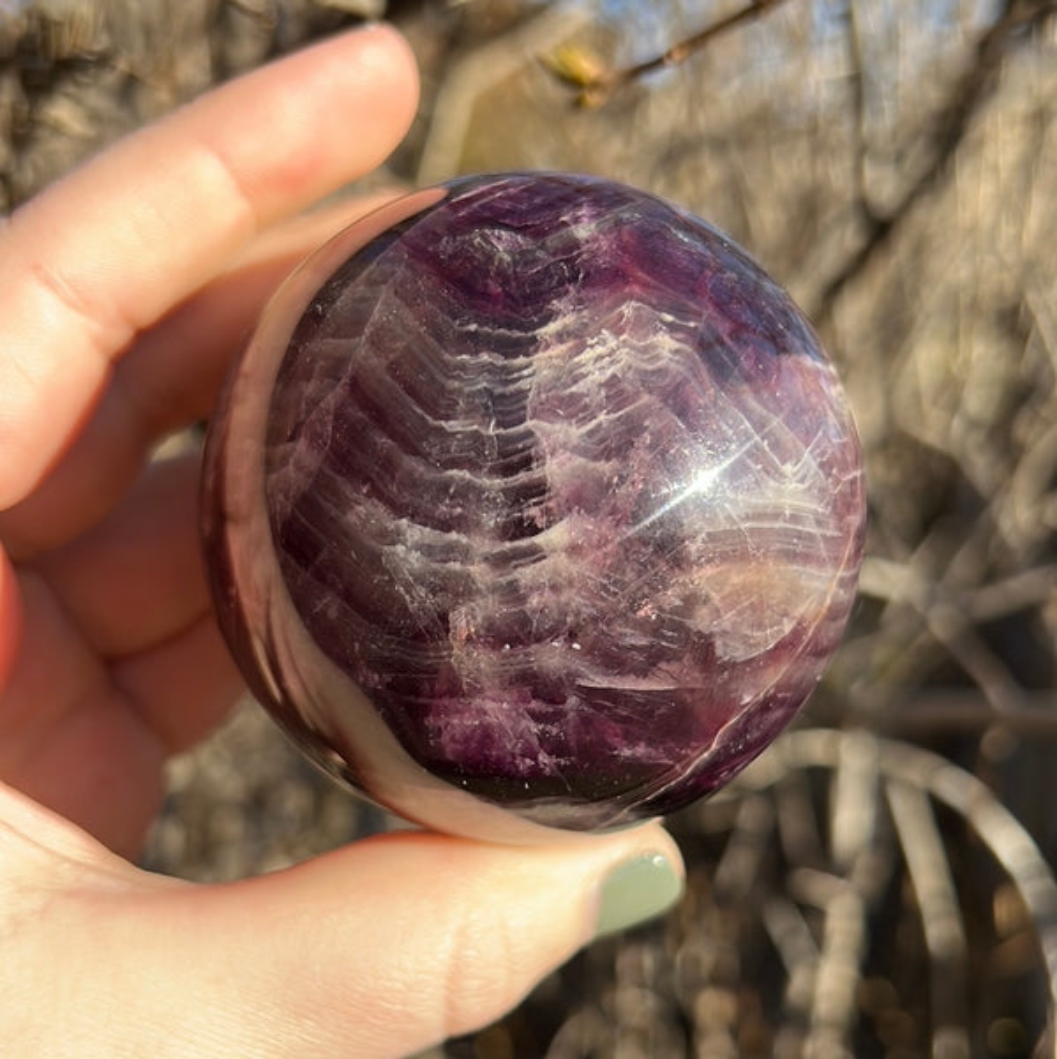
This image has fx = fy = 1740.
Not the length, the width: how wide is the fluorite sphere near (533,507)? ~67 millimetres.
please estimate depth for the fluorite sphere near (533,507) ~171 millimetres.
